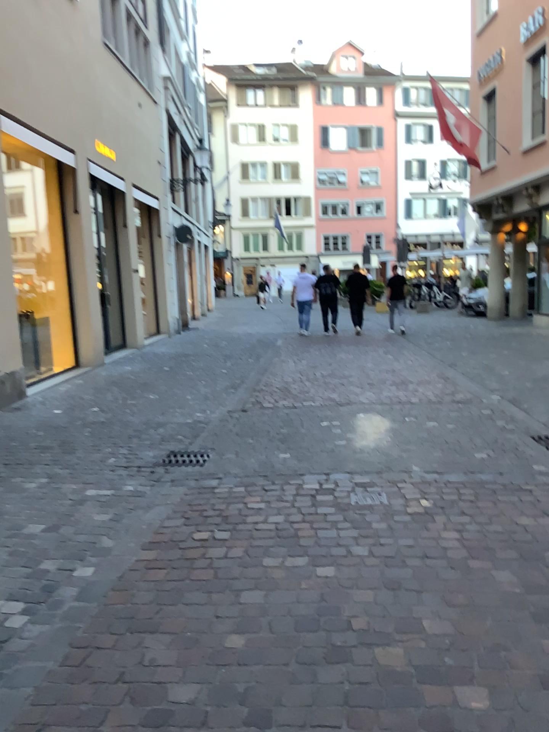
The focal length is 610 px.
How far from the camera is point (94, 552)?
10.3ft

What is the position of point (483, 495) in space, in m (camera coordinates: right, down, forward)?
(1.27, 0.83, 3.67)

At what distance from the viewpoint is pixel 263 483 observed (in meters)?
4.15

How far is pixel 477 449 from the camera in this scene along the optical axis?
4.64 metres

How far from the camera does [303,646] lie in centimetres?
220

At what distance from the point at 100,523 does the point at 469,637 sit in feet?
7.19

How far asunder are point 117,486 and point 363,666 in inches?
102

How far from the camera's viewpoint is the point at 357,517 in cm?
339

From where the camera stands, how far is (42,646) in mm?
2311

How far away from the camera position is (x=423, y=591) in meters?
2.54

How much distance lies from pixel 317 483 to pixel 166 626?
1826 mm

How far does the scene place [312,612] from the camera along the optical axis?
2.43 metres

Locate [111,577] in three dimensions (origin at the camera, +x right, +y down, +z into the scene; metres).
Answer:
(-0.76, 1.04, 2.86)

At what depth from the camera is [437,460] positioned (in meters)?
4.41

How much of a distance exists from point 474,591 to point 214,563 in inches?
47.0

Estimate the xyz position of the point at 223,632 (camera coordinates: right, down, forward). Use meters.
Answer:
(-0.19, 1.05, 2.33)
